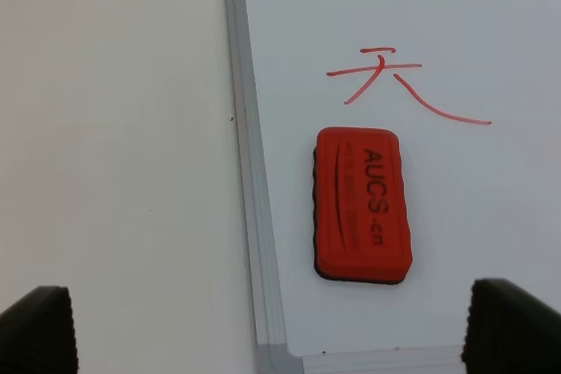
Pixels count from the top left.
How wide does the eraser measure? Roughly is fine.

approx. 6 cm

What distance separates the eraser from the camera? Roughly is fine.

approx. 40 cm

